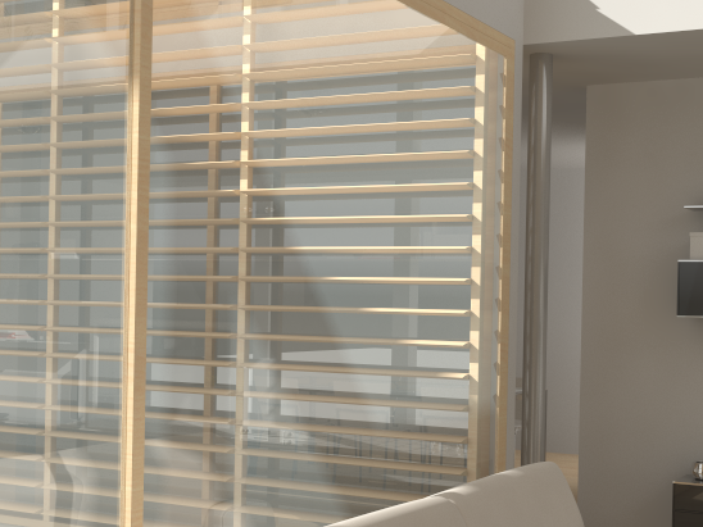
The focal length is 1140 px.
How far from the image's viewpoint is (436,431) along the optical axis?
489 cm

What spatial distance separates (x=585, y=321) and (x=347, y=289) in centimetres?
273

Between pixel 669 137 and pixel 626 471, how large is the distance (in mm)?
1931

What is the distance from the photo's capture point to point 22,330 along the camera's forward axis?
2.96m

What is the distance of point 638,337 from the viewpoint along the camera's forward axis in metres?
6.43

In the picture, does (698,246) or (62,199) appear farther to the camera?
(698,246)

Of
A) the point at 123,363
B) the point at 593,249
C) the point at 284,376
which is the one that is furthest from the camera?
the point at 593,249

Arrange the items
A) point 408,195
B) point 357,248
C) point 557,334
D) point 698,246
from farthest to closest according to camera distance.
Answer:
point 557,334 > point 698,246 > point 408,195 > point 357,248

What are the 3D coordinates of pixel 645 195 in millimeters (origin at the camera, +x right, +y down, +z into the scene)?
(1690, -392, 6443)

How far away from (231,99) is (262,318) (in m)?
0.72

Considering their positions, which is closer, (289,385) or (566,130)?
(289,385)

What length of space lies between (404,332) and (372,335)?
26 cm

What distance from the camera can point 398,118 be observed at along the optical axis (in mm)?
4593

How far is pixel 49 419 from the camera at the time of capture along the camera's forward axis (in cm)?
303

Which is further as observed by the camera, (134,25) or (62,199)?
(134,25)

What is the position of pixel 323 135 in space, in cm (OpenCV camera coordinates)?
(-10, -46, 412)

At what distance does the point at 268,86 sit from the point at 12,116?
1.08m

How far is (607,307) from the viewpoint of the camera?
21.4 ft

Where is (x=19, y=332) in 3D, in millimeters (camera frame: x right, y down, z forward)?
(-834, 177, 2951)

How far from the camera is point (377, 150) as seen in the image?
4450 millimetres

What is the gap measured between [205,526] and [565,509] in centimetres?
120

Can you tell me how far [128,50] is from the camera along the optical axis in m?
3.30

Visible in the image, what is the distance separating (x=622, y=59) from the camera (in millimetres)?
5933
